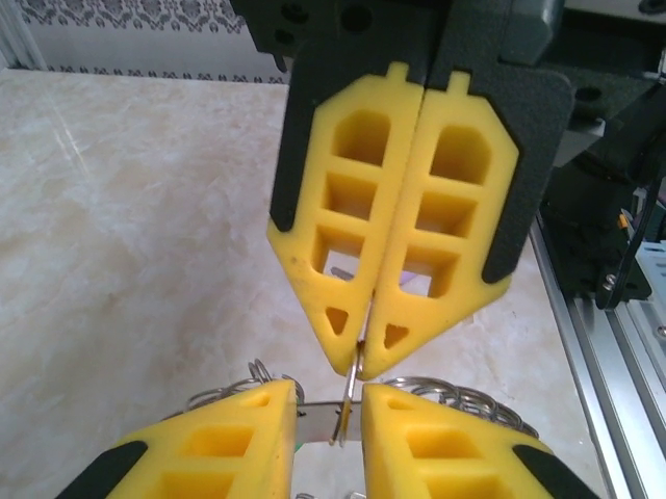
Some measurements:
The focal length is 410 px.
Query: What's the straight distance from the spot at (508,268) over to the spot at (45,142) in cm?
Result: 56.0 centimeters
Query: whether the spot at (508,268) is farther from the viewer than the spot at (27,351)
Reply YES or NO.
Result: NO
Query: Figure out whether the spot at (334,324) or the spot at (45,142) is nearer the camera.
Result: the spot at (334,324)
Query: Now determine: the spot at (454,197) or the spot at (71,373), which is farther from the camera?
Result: the spot at (71,373)
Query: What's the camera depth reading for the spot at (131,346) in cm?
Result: 30.5 centimeters
